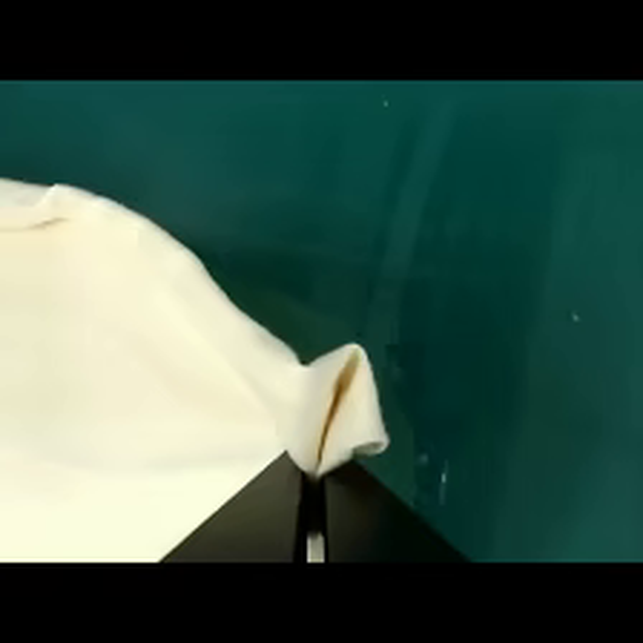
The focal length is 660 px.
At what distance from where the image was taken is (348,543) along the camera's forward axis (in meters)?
0.11

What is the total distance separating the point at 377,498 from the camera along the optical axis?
0.421ft

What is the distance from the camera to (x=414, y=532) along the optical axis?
114mm

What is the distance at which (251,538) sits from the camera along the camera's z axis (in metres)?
0.11

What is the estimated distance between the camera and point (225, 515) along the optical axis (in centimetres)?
12.2

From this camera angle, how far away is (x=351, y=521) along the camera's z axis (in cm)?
11.9
